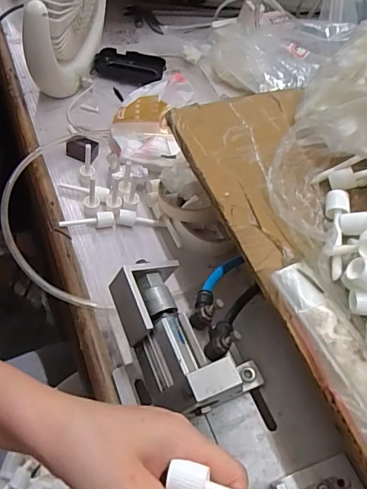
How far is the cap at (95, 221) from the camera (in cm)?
51.2
